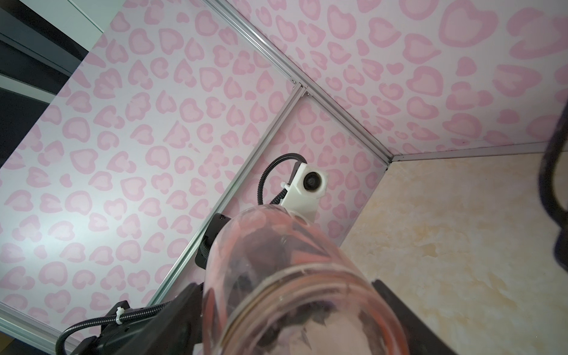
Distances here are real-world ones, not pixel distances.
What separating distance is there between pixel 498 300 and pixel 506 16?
36.5cm

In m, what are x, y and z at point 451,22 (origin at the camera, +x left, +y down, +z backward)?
(-0.260, -0.226, -0.317)

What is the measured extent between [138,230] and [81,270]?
195 millimetres

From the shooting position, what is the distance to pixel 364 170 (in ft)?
2.474

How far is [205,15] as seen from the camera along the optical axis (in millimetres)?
626

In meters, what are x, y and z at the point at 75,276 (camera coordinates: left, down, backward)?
(0.630, 0.279, -0.598)

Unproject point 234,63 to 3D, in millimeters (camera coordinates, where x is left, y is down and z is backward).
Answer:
(161, -344, -649)

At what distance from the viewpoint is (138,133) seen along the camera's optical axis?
613mm

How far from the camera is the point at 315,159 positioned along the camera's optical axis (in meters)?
0.718

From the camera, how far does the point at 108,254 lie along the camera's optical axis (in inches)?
24.05

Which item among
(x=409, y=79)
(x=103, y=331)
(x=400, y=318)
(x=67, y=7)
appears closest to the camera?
(x=400, y=318)

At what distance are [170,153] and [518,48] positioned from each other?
77.7cm

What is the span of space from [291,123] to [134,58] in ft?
1.681

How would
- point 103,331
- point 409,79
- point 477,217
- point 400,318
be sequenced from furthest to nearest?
1. point 409,79
2. point 477,217
3. point 103,331
4. point 400,318

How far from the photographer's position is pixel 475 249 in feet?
1.126

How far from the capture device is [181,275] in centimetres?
63.5

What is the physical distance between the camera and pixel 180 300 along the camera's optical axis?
0.079 meters

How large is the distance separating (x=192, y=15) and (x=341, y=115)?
555 millimetres

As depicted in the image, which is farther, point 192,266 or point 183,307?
point 192,266

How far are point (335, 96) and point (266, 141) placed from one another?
26.8 cm

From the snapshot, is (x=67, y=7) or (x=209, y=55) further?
(x=67, y=7)

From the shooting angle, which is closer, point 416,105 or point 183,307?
point 183,307

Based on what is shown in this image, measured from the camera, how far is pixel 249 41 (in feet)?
2.121
